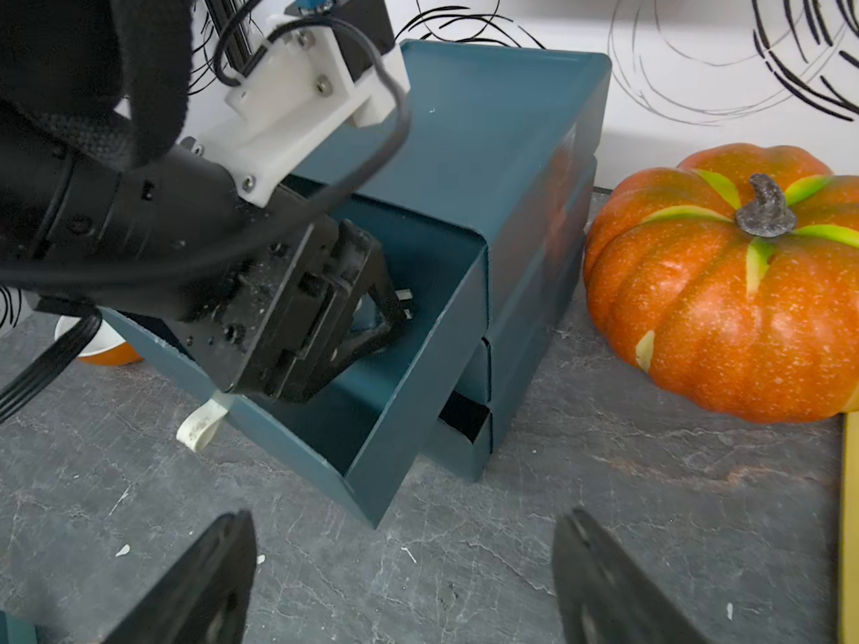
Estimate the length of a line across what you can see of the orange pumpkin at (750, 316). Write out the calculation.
Real size ≈ 19.9 cm
Edge pixels: (711, 409), (817, 159)
Size in the image = √((817 − 711)² + (409 − 159)²) = 272 px
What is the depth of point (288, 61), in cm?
16.7
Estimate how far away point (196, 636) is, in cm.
7.1
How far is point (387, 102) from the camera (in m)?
0.20
